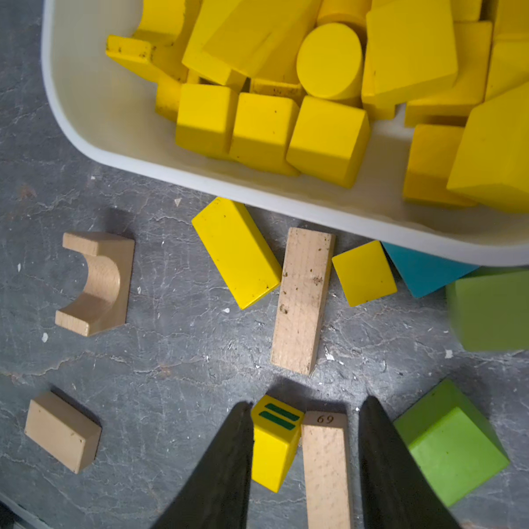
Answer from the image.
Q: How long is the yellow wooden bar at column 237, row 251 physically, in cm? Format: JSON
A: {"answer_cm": 6.1}
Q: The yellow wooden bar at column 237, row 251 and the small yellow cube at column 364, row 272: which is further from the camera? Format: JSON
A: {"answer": "yellow wooden bar"}
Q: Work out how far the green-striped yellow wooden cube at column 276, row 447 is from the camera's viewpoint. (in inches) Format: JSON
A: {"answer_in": 6.2}
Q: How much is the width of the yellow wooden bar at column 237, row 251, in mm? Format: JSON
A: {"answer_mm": 33}
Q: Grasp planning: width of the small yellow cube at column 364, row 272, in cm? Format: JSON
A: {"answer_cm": 2.4}
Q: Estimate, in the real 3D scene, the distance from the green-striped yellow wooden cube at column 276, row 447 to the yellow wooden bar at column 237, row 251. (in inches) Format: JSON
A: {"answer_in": 4.0}
